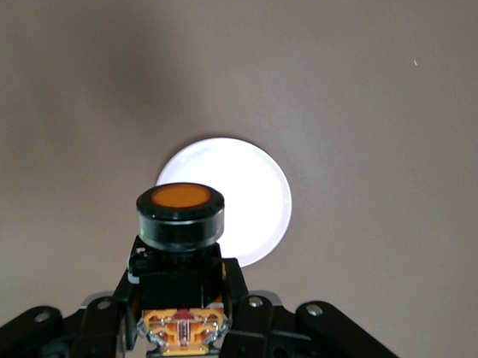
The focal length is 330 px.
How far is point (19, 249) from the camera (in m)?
0.490
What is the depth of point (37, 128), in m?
0.459
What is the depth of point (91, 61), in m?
0.442
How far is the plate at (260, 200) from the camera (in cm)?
45.4
